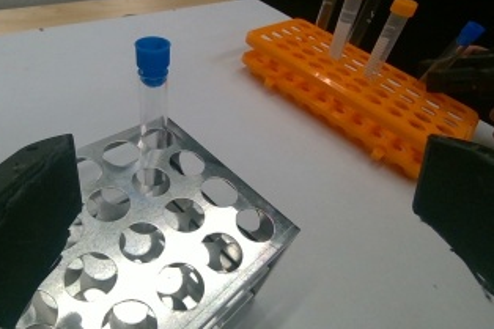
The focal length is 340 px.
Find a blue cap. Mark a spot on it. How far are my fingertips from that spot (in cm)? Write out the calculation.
Where the fingertips would meet: pixel (241, 146), depth ~ 11.2 cm
Blue cap: pixel (151, 46), depth ~ 15.7 cm
Ahead = object depth - fingertip depth = 15.7 - 11.2 = 4.5 cm
Right of the fingertips ~ -3.7 cm
Down from the fingertips ~ -4.5 cm
Distance = sqrt(ahead**2 + right**2 + down**2) = sqrt(4.5**2 + (-3.7)**2 + (-4.5)**2) = 7.4 cm
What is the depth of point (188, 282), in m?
0.14
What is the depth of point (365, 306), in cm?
22.3
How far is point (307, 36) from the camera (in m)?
0.43
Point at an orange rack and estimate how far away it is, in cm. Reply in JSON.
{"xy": [383, 110], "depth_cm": 32.1}
